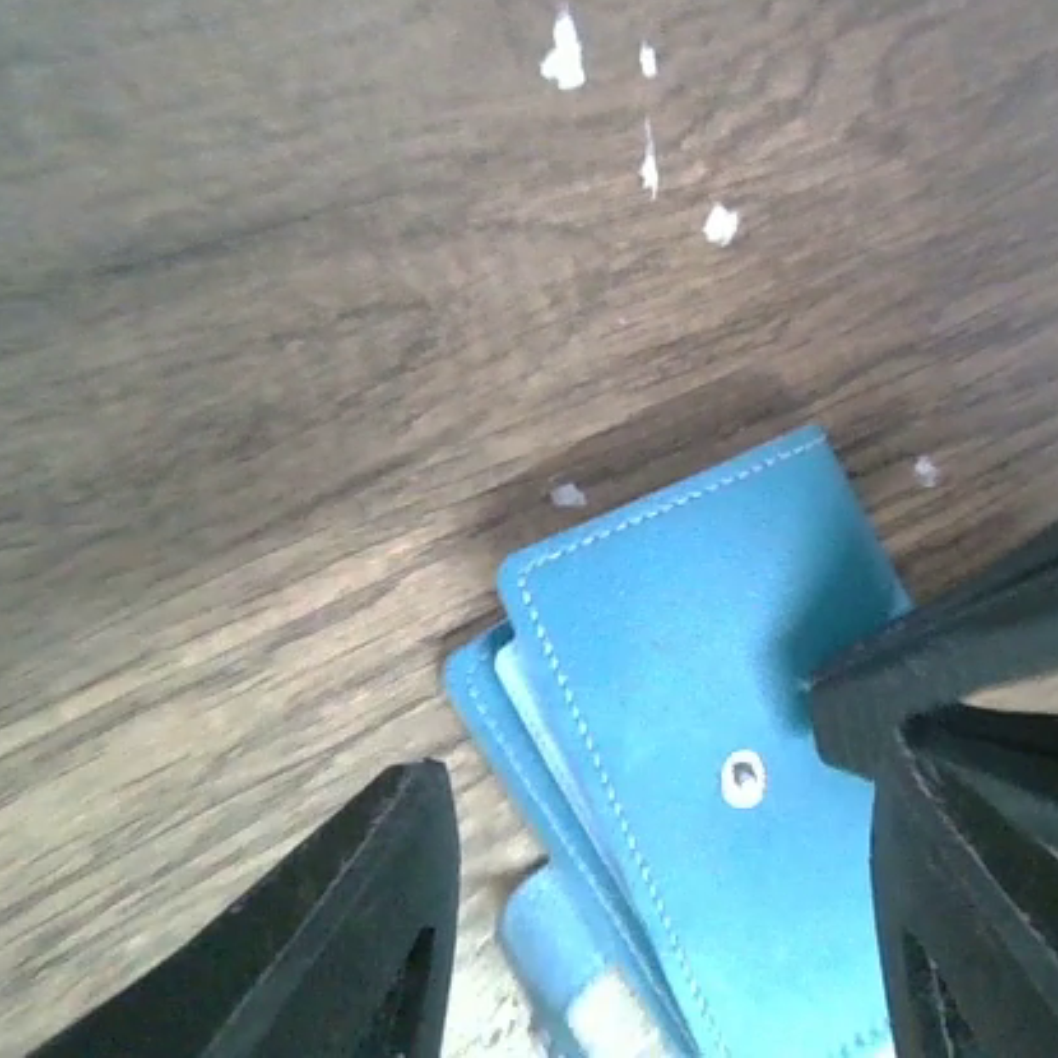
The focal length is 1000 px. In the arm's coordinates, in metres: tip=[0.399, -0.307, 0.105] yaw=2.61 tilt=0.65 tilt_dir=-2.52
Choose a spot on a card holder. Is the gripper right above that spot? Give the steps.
Card holder: pixel (636, 707)
Spot straight below the gripper: (531, 728)
Gap right in the picture ≈ 0.016 m
Gap up in the picture ≈ 0.004 m
Picture right, in the arm's axes = (cos(yaw), sin(yaw)) = (cos(2.61), sin(2.61)) = (-0.862, 0.507)
Picture up, in the arm's axes = (-sin(yaw), cos(yaw)) = (-0.507, -0.862)
Move = gap right · picture right + gap up · picture up = 0.016 · (-0.862, 0.507) + 0.004 · (-0.507, -0.862) = (-0.016, 0.005) m
Goal = tip + move = (0.399, -0.307) + (-0.016, 0.005) = (0.383, -0.302) m
Length of the move = √((-0.016)² + 0.005²) = 0.017 m
Lined up (within 0.02 m)? 0.017 < 0.02, so yes
